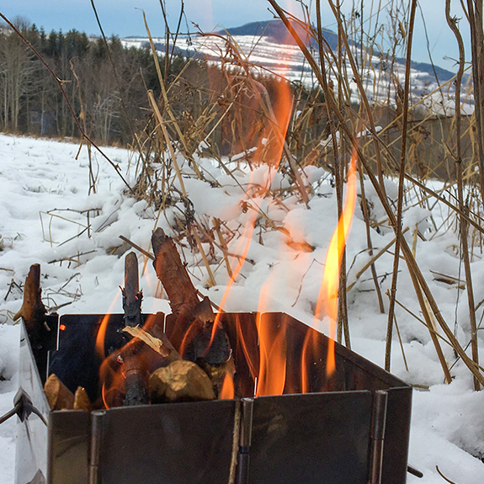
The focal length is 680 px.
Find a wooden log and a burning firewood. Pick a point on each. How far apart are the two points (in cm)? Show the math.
Wooden log: at (36, 319), depth ≈ 44.6 cm
Burning firewood: at (192, 314), depth ≈ 43.3 cm
Difference in the image plane ≈ 10.3 cm
Depth difference = 44.6 − 43.3 = 1.3 cm
Total distance = √(difference in the image plane² + depth difference²) = √(10.3² + 1.3²) = 10.4 cm
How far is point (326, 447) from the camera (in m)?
0.363
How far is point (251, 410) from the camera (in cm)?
34.3
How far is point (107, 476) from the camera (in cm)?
33.5
